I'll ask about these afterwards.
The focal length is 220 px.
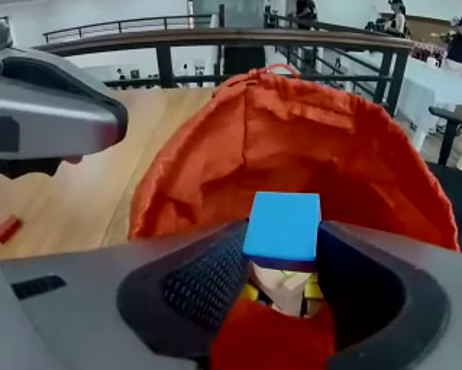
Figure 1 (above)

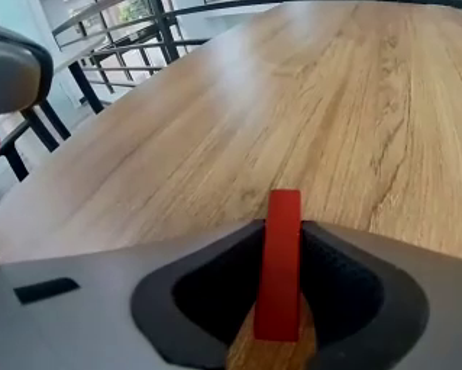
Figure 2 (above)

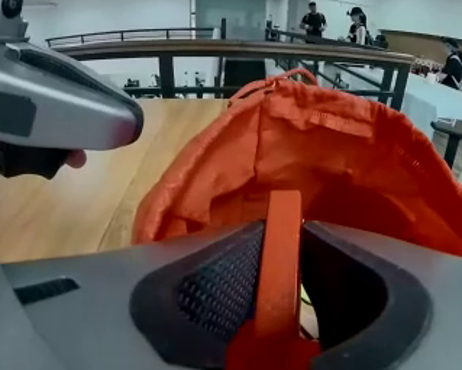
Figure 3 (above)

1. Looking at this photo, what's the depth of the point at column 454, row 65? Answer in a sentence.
The camera sees the point at column 454, row 65 at a depth of 1634 mm.
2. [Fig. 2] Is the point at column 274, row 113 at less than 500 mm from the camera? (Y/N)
Y
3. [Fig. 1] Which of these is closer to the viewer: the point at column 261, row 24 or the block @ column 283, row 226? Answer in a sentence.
Measured from the camera, the closer of the point at column 261, row 24 and the block @ column 283, row 226 is the block @ column 283, row 226.
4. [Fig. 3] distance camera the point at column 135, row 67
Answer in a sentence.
Along the camera's viewing axis, the point at column 135, row 67 is 6067 mm out.
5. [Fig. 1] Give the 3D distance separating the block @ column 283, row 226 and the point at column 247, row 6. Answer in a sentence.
The distance of the block @ column 283, row 226 from the point at column 247, row 6 is about 7468 mm.
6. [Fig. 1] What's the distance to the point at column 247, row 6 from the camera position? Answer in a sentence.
As far as I can tell, the point at column 247, row 6 is 5264 mm from the camera.
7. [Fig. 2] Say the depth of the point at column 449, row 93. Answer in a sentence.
In camera coordinates, the point at column 449, row 93 has a depth of 138 mm.
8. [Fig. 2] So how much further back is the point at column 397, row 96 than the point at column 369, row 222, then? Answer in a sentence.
Relative to the camera, the point at column 397, row 96 is deeper than the point at column 369, row 222 by 47 mm.
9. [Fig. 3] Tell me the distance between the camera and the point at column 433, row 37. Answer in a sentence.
Looking through the camera, the point at column 433, row 37 is about 2810 mm away.
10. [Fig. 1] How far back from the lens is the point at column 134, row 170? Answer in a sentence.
The camera sees the point at column 134, row 170 at a depth of 527 mm.
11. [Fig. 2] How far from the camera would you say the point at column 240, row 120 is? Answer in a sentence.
Seen from the camera, the point at column 240, row 120 lies at a depth of 203 mm.
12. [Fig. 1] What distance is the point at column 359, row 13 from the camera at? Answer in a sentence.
Along the camera's viewing axis, the point at column 359, row 13 is 4694 mm out.
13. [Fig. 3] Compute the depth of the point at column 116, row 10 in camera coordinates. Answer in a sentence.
As far as I can tell, the point at column 116, row 10 is 5019 mm from the camera.
